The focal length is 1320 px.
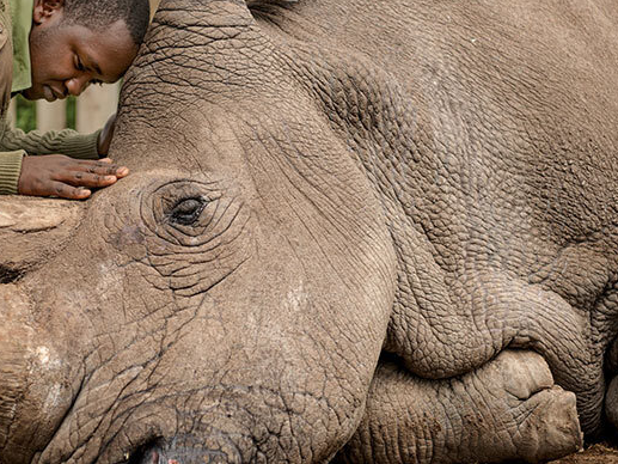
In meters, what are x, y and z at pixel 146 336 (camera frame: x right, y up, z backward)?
(-0.36, -0.23, -2.90)

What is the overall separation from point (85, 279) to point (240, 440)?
1.64 feet

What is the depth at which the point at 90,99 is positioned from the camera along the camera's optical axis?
8086mm

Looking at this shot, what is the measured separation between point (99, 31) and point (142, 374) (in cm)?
111

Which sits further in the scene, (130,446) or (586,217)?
(586,217)

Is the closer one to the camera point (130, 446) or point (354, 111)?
point (130, 446)

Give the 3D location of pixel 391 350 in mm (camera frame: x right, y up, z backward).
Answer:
(211, -305, -3406)

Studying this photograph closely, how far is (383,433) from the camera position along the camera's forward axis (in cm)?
340

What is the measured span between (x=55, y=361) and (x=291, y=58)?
1.09m

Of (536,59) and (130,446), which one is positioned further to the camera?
(536,59)

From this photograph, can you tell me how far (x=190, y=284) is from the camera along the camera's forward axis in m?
2.97

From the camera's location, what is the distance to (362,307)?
3134 millimetres

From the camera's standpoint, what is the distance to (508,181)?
362cm

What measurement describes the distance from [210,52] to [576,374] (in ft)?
4.30

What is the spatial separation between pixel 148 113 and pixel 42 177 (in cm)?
35

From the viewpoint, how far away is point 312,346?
3.00 meters

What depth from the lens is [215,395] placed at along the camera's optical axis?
2859 millimetres

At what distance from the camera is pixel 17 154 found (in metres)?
3.24

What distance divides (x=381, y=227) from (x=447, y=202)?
0.26m

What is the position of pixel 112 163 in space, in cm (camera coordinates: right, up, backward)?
(-49, 17, -326)

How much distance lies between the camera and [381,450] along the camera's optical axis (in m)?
3.43
